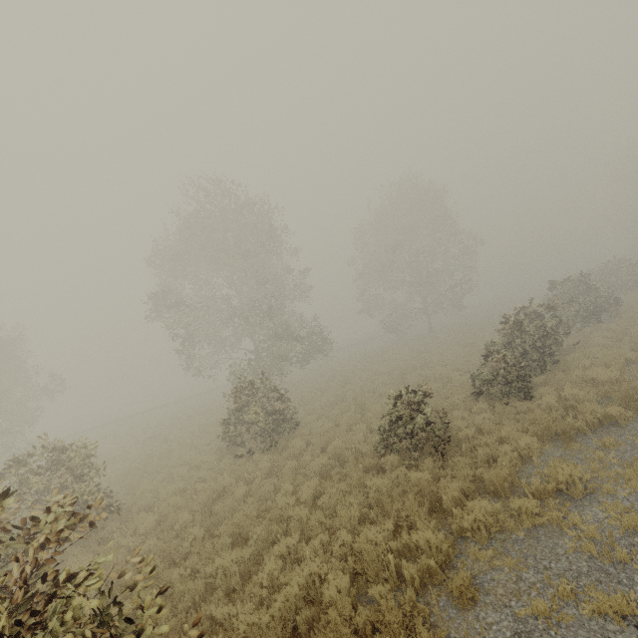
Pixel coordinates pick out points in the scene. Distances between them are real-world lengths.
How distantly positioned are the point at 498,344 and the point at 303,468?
981 centimetres

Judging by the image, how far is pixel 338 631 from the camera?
15.2 ft

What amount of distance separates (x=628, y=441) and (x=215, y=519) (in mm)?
10667

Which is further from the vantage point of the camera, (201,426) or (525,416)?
(201,426)

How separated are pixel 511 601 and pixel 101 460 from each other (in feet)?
81.2

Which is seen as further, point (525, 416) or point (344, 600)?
point (525, 416)

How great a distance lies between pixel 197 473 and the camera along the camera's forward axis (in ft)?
44.2

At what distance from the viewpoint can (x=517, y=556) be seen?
17.4ft

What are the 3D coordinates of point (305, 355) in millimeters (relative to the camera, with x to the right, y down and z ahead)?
(-1137, 3074, 26953)

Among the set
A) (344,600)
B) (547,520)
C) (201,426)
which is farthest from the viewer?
(201,426)

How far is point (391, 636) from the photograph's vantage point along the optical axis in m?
4.46

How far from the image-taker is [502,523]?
5.98 m

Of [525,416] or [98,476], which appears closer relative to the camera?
[525,416]

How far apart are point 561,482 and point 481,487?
168cm

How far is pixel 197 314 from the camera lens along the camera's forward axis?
78.0 feet

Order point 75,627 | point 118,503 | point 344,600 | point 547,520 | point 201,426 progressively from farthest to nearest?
point 201,426 → point 118,503 → point 547,520 → point 344,600 → point 75,627

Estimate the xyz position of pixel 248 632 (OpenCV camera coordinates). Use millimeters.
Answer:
(-1125, 5018, 5105)

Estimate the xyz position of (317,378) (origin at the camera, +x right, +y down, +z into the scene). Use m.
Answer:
(-0.14, 5.61, 30.16)

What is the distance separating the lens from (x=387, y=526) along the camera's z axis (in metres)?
6.75

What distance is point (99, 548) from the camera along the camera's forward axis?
29.4ft
